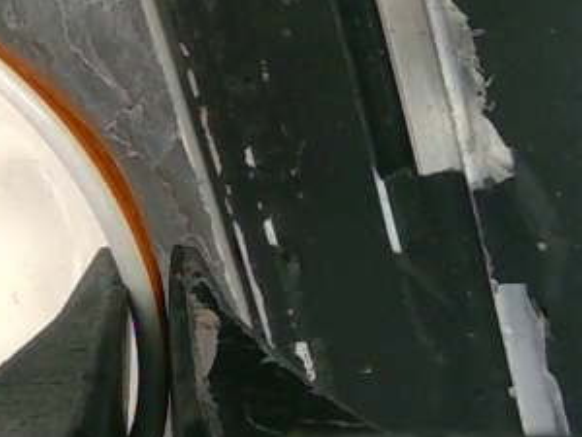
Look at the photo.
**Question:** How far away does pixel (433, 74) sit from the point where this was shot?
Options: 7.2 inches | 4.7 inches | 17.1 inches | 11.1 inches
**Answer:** 7.2 inches

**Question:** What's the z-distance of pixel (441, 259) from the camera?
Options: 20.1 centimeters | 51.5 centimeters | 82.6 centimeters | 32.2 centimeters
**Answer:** 20.1 centimeters

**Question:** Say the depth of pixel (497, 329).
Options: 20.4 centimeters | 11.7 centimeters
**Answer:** 20.4 centimeters

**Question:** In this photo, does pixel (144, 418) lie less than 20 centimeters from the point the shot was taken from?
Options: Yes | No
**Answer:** Yes

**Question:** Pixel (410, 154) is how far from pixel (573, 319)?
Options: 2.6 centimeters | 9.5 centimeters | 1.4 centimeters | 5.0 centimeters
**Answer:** 5.0 centimeters

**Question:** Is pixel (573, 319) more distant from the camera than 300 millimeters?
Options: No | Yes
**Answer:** No

